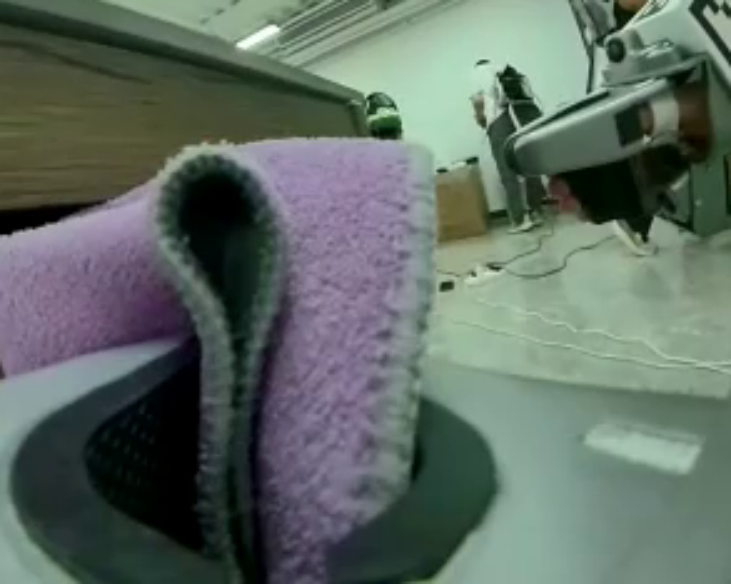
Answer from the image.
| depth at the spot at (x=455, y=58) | 3.892 m. |
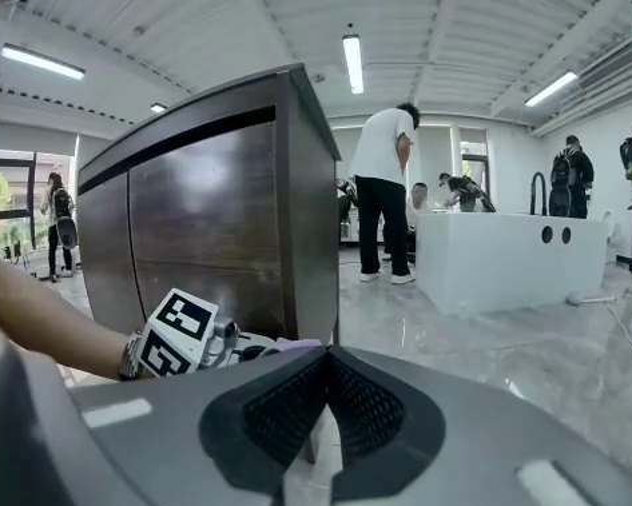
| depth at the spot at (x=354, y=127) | 3.815 m. |
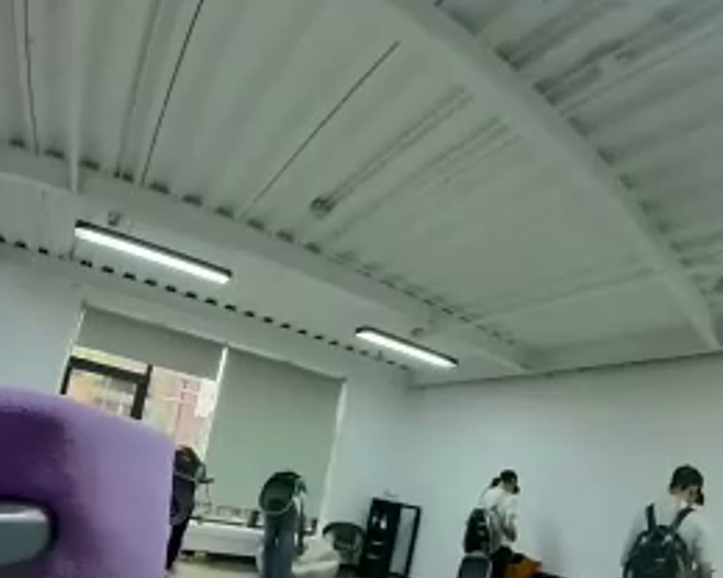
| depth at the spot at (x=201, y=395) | 4.583 m. |
